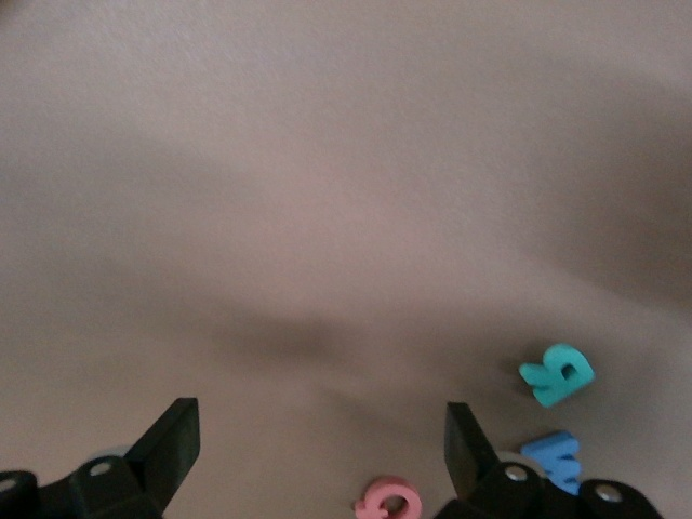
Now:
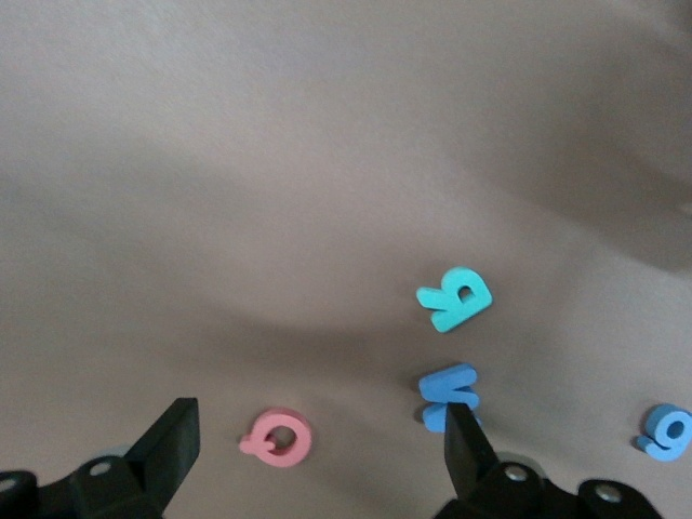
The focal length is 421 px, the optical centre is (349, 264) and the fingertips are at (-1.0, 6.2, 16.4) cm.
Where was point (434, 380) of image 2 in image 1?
[536, 447]
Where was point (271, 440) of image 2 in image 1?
[384, 507]
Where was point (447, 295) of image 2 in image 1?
[550, 372]
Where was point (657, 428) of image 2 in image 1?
out of view
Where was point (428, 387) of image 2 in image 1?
[531, 454]
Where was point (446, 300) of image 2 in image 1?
[549, 376]
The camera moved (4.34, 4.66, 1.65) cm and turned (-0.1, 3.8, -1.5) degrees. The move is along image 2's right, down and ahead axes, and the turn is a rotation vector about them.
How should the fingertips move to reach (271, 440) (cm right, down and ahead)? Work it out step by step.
Same point in image 1: (384, 507)
Lens distortion: small
Without the rotation = (384, 507) rotated by (0.1, -3.8, 1.5) degrees = (350, 506)
Disparity in x = 350 - 271 = 79 px
Pixels from centre = 350 - 349 = 1 px
Depth = (focal length * move right - pixels from centre * move ahead) / disparity = (421 * 4.34 - 1 * 1.65) / 79 = (1827.14 - 1.65) / 79 = 1825.49 / 79 = 23.1 cm
Right of the camera = (x - centre x) * depth / focal length = (271 - 349) * 23.1 / 421 = -4.3 cm
Down from the camera = (y - centre y) * depth / focal length = (440 - 264) * 23.1 / 421 = 9.7 cm
Offset = (right, down, depth) - fingertips = (-4.3, 9.7, 23.1) - (-1.0, 6.2, 16.4) = (-3.3, 3.5, 6.7) cm
If I closed now, would that point be between the fingertips? no
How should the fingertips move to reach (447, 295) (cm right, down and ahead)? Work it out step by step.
Same point in image 1: (550, 372)
Lens distortion: small
Without the rotation = (550, 372) rotated by (0.1, -3.8, 1.5) degrees = (514, 373)
Disparity in y = 373 - 295 = 78 px
Pixels from centre = 373 - 264 = 109 px
Depth = (focal length * move down - pixels from centre * move ahead) / disparity = (421 * 4.66 - 109 * 1.65) / 78 = (1961.86 - 179.85) / 78 = 1782.01 / 78 = 22.8 cm
Right of the camera = (x - centre x) * depth / focal length = (447 - 349) * 22.8 / 421 = 5.3 cm
Down from the camera = (y - centre y) * depth / focal length = (295 - 264) * 22.8 / 421 = 1.7 cm
Offset = (right, down, depth) - fingertips = (5.3, 1.7, 22.8) - (-1.0, 6.2, 16.4) = (6.3, -4.5, 6.4) cm
If I closed now, would that point be between the fingertips? no
